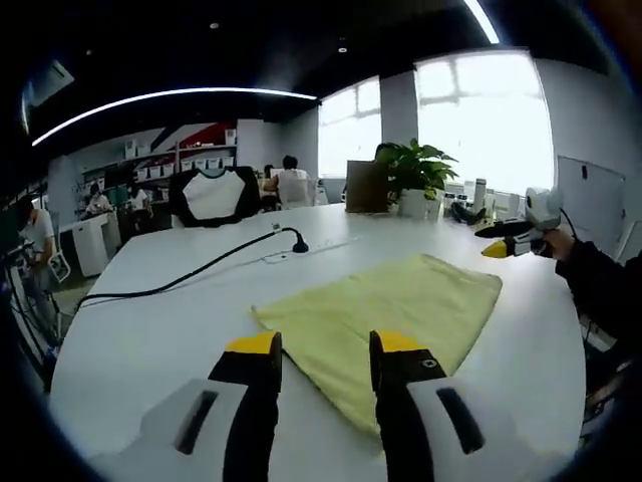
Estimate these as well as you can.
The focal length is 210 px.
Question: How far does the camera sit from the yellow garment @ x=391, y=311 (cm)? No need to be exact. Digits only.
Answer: 26

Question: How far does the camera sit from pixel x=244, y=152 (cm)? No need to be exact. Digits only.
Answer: 443

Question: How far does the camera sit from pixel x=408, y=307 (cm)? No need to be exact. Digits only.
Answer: 26

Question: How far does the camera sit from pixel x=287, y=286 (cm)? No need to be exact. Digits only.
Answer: 33

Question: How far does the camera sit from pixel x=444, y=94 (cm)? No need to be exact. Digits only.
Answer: 188

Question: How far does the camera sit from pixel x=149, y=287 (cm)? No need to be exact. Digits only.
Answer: 28

